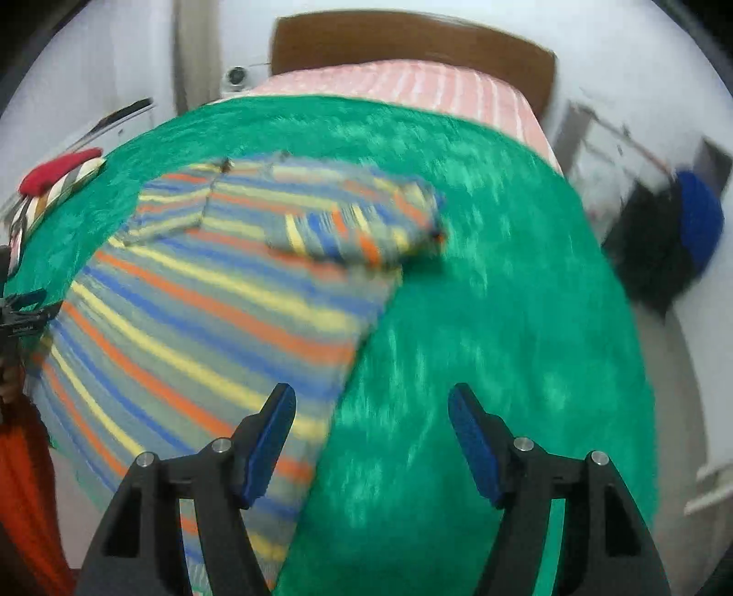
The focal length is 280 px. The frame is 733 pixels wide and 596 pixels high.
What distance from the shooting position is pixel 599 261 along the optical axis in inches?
13.49

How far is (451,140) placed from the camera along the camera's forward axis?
1.829 feet

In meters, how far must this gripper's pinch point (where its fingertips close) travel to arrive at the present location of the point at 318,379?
0.066

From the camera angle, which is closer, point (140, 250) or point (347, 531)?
point (347, 531)

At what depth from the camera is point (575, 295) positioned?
26.6 centimetres

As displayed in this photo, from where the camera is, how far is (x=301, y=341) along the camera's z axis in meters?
0.199

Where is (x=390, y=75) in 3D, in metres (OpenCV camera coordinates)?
(0.097, -1.157, 1.019)

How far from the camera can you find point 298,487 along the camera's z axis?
14.4 cm

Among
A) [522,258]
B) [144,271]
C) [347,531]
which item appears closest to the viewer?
[347,531]

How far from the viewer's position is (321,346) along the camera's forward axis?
0.198 m

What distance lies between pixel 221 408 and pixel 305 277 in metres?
0.129

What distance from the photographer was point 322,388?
18.2 cm

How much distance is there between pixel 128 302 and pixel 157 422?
13.4cm

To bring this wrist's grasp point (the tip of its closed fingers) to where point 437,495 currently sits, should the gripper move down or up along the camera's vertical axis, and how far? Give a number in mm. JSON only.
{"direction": "down", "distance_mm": 75}

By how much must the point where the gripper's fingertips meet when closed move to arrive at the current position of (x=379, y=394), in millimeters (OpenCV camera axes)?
(5, 18, 58)

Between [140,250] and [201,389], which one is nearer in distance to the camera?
[201,389]

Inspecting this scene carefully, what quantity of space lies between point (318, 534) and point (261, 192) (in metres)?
0.374

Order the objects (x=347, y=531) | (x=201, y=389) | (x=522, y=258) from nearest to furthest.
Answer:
(x=347, y=531) < (x=201, y=389) < (x=522, y=258)

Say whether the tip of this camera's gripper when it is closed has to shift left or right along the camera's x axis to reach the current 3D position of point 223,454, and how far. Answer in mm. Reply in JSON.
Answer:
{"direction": "left", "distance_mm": 43}

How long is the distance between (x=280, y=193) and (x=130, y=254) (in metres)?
0.208

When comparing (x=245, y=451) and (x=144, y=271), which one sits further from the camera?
(x=144, y=271)

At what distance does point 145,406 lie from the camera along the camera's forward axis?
0.504 feet

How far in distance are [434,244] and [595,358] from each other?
0.204m

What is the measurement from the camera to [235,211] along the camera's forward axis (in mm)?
302

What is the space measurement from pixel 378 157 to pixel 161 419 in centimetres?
47.7

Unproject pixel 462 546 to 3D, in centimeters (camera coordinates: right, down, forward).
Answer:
(5.7, 14.2, 12.4)

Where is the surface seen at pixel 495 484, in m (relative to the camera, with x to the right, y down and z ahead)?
(0.034, 0.047, 0.063)
